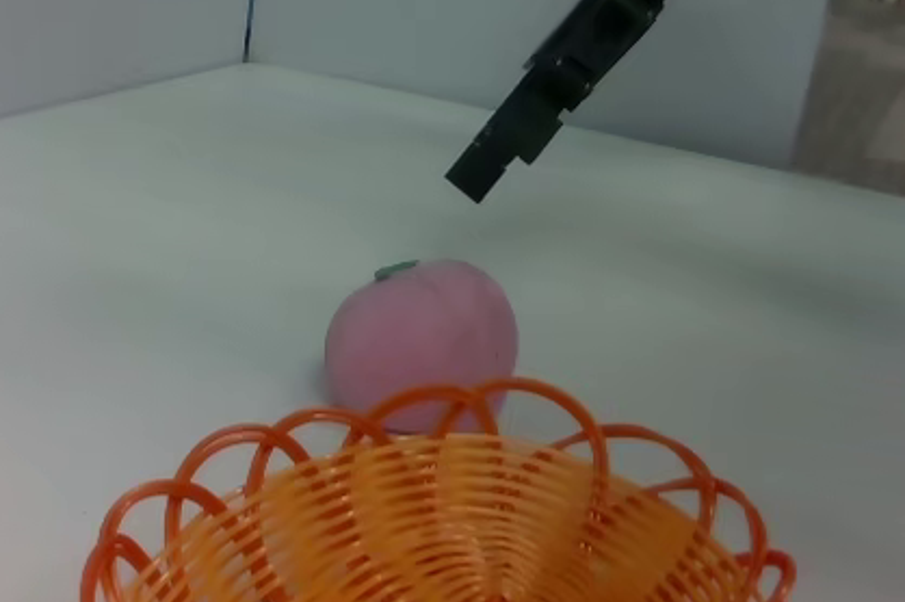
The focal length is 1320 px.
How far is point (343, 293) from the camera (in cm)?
51.2
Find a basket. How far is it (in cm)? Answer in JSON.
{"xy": [444, 583], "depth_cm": 31.8}
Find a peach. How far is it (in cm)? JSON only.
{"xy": [421, 338], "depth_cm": 39.0}
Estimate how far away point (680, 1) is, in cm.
79.6
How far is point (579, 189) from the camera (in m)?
0.696
